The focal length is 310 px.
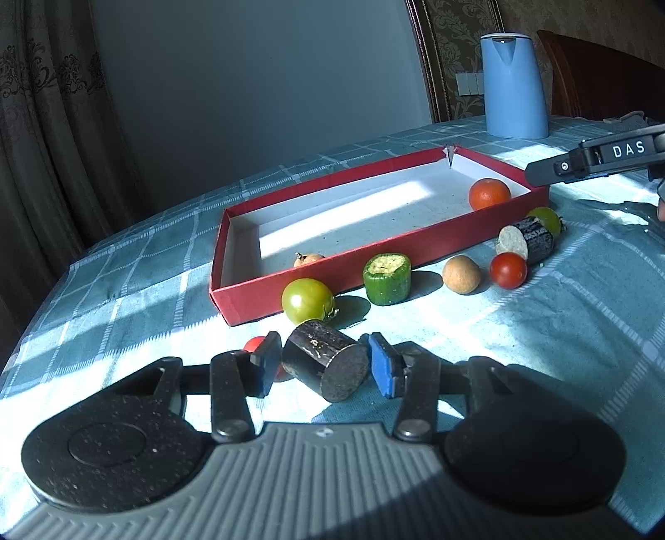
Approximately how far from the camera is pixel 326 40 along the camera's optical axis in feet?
3.073

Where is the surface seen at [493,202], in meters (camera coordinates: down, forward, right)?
(-0.055, 0.250, 0.154)

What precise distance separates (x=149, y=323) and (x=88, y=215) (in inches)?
32.28

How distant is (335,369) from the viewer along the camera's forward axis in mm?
133

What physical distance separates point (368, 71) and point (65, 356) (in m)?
1.210

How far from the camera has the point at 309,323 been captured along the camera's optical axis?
0.506 ft

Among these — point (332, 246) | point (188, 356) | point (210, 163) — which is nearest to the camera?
point (188, 356)

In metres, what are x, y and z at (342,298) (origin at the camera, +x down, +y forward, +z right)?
(0.025, 0.222, 0.013)

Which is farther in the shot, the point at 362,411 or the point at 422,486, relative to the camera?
the point at 362,411

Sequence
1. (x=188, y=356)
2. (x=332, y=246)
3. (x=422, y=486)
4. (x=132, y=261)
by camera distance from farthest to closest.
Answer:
(x=132, y=261) > (x=332, y=246) > (x=188, y=356) > (x=422, y=486)

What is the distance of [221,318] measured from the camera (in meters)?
0.233

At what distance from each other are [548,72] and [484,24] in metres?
0.377

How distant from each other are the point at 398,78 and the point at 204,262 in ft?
3.505

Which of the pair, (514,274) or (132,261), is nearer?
(514,274)

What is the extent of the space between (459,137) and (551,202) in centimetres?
34.7

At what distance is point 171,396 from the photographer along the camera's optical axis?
7.1cm

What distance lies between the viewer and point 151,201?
119.4 centimetres

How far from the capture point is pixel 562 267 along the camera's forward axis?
0.575 feet

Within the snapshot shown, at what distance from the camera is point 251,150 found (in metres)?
1.139

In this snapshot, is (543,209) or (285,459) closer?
(285,459)

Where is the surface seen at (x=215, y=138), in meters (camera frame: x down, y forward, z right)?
(-0.492, 1.098, -0.431)

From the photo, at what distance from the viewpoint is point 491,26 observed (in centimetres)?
80.5

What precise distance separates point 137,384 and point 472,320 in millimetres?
176
